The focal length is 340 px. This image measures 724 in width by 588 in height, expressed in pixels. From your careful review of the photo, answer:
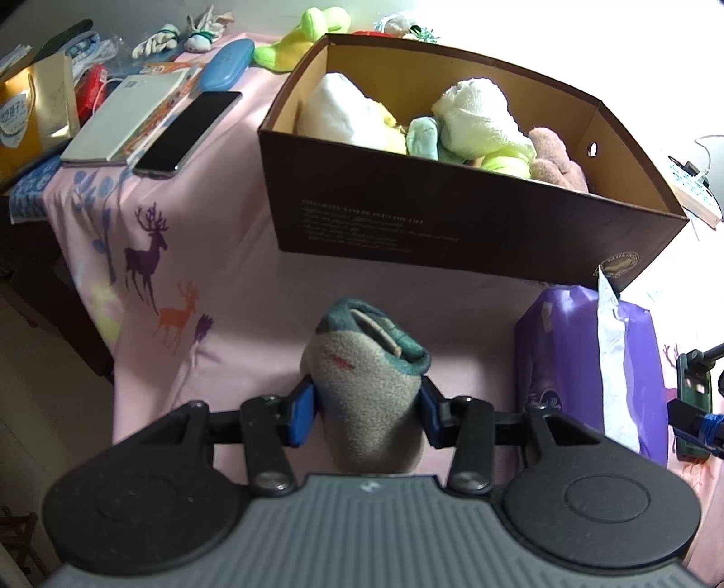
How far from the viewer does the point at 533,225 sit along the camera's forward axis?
19.3cm

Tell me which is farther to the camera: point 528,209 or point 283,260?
point 283,260

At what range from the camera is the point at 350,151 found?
0.160 metres

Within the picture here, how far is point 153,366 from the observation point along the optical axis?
0.922 ft

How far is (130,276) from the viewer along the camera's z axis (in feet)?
1.068

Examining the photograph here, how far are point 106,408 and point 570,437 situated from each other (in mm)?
1276

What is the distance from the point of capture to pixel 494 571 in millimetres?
37

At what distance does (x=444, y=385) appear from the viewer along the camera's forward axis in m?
0.216

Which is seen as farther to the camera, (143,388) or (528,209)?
(143,388)

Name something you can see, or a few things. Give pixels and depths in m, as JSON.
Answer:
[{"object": "box", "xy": [453, 208], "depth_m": 0.188}, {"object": "rolled sock", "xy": [369, 385], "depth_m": 0.115}]

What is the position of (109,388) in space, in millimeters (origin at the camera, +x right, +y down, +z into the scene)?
(-911, 301, 870)

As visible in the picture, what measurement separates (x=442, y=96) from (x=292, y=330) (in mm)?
295

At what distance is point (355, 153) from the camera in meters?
0.160

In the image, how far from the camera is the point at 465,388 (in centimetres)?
21.5

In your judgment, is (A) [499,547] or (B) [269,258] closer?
(A) [499,547]

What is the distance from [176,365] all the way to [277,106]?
251 mm

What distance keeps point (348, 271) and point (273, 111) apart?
5.06 inches

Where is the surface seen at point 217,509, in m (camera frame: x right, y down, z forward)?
(-0.028, 0.038, 0.048)
